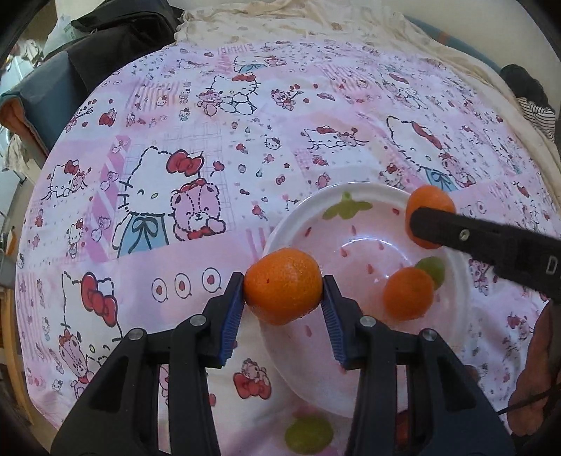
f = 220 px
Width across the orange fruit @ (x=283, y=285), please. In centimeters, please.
4.0

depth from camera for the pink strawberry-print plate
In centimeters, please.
18.7

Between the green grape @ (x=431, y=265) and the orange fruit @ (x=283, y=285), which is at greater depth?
green grape

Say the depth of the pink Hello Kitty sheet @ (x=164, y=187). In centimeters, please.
17.9

